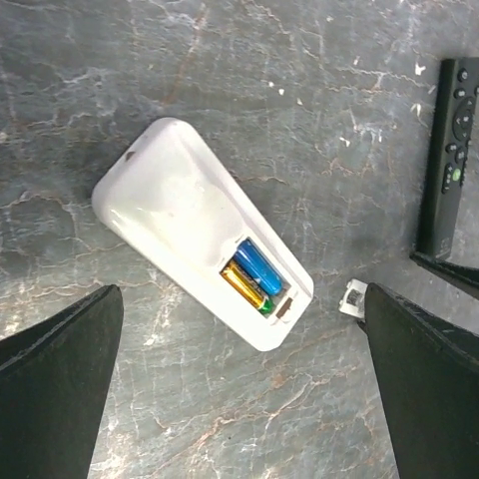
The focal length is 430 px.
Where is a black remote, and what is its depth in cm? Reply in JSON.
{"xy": [460, 75], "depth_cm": 27.6}
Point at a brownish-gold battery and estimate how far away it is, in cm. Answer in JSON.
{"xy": [234, 273], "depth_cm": 19.3}
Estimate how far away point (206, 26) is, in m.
0.170
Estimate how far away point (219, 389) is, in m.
0.240
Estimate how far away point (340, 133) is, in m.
0.240
